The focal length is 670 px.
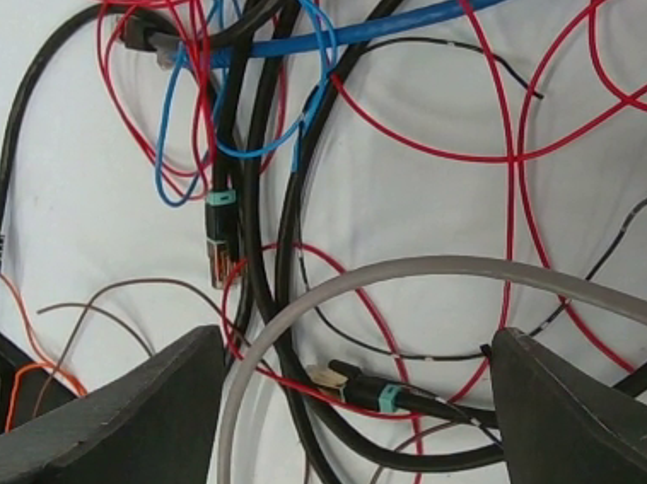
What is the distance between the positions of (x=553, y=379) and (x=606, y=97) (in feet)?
0.425

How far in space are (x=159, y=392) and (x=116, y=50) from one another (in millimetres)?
264

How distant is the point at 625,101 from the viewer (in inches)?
7.35

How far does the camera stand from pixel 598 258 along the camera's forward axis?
0.208 m

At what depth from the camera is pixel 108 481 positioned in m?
0.083

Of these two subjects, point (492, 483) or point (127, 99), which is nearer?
point (492, 483)

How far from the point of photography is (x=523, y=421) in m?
0.116

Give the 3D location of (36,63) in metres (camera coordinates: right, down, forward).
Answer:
(-0.150, -0.093, 0.360)

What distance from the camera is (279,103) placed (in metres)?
0.275

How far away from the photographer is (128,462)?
0.295ft

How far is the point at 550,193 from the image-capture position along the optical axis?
0.705ft

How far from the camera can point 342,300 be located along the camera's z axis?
267 millimetres

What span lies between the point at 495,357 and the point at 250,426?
0.190 meters

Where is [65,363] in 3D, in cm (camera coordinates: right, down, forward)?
(-14.7, 7.0, 38.7)

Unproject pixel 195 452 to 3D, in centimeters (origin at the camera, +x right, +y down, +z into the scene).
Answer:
(-2.4, 3.9, 12.4)

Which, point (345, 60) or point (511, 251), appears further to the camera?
point (345, 60)

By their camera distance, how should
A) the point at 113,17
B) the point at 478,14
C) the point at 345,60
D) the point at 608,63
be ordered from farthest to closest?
the point at 113,17 > the point at 345,60 > the point at 478,14 > the point at 608,63

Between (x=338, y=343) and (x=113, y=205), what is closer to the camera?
(x=338, y=343)

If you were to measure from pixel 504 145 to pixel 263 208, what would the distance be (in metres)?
0.109

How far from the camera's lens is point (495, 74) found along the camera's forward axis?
20.6 cm

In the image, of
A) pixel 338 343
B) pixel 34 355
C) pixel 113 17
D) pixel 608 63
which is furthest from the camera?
pixel 34 355

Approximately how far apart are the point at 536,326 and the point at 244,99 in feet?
0.491

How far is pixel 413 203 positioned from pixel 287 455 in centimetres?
13.1
